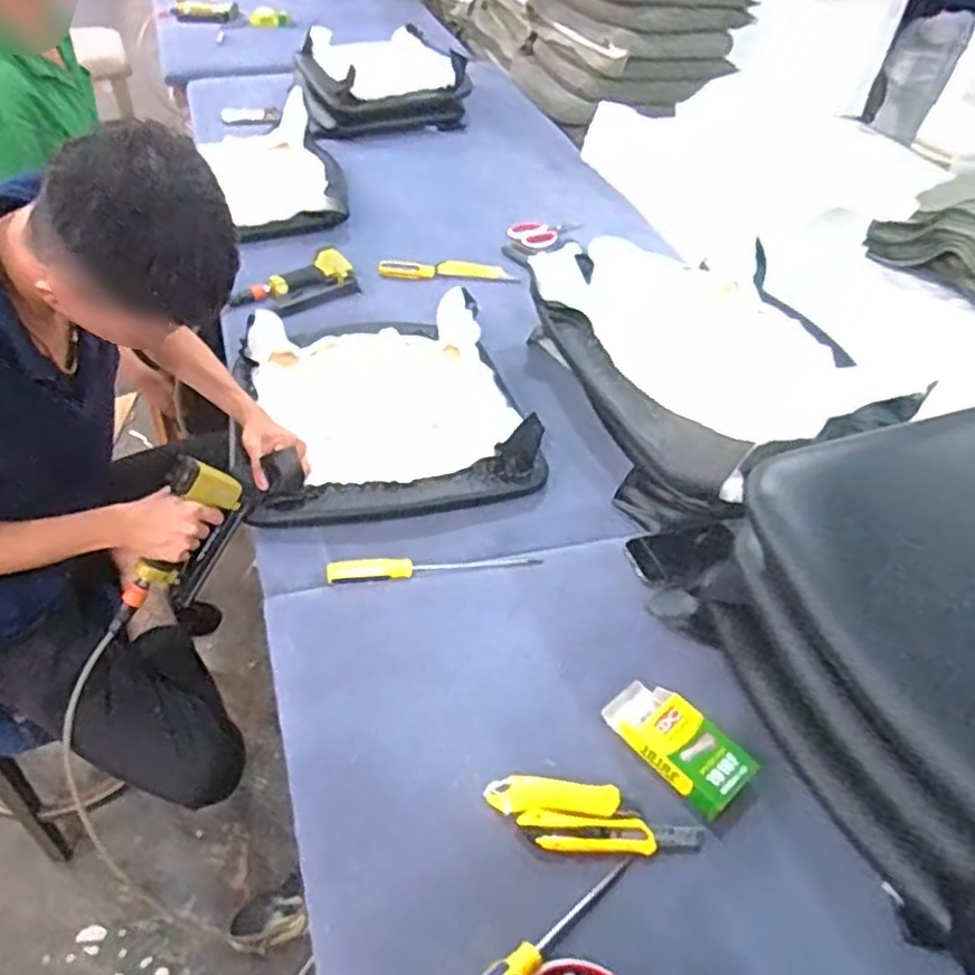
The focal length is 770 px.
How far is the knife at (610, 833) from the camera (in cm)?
80.7
